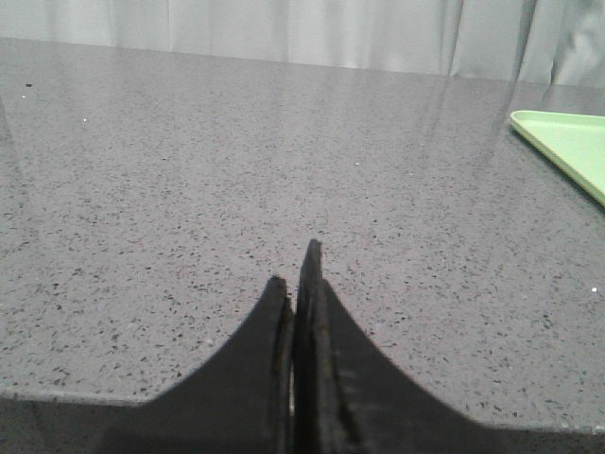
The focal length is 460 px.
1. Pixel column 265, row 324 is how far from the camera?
Pixel column 265, row 324 sits about 8.9 centimetres away.
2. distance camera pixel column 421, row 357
Pixel column 421, row 357 sits about 20.1 centimetres away.
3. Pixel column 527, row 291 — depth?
The camera is 24.8 centimetres from pixel column 527, row 291.
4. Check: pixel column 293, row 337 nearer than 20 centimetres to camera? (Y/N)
Y
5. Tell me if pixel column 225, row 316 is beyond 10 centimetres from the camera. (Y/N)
Y
